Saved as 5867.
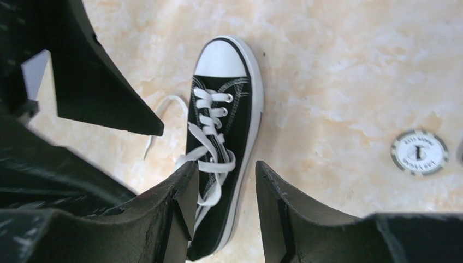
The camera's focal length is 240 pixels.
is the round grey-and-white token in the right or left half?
right
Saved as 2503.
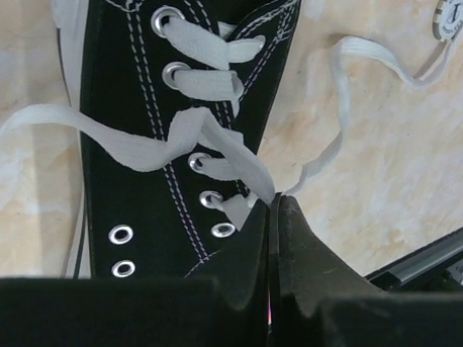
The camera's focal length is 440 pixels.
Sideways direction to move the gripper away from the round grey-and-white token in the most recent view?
left
